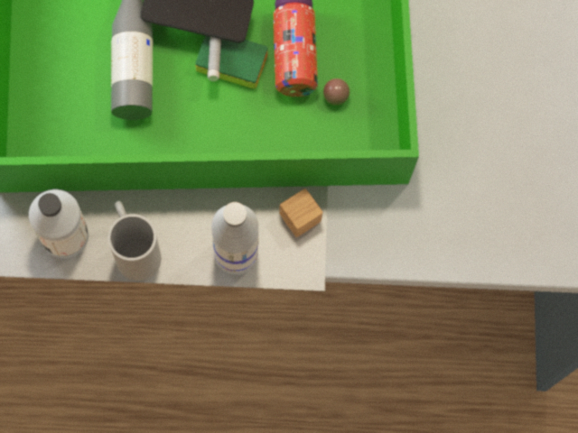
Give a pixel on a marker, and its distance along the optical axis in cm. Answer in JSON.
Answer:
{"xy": [214, 59], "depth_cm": 185.7}

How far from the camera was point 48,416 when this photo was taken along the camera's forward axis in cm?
256.0

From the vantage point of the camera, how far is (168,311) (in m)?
2.63

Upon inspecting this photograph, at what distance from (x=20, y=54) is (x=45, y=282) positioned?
834 millimetres

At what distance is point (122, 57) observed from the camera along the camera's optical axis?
6.064 ft

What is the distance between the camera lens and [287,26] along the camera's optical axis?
73.56 inches

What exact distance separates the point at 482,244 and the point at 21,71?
2.402 feet

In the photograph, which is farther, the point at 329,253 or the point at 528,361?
the point at 528,361

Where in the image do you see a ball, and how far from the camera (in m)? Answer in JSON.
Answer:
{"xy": [336, 91], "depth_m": 1.864}

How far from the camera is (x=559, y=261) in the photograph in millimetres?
1842

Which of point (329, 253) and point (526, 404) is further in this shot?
point (526, 404)

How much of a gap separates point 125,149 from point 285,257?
286mm

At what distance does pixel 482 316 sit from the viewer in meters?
2.65

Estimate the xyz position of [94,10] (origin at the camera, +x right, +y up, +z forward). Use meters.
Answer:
(-0.297, 0.315, 1.932)

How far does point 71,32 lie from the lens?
192.1 centimetres

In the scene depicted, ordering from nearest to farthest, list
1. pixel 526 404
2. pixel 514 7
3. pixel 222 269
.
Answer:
pixel 222 269 < pixel 514 7 < pixel 526 404

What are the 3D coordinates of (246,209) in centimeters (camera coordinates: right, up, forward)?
(-5.7, 0.9, 168.9)

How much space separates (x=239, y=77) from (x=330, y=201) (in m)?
0.23

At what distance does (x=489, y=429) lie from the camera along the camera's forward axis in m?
2.58
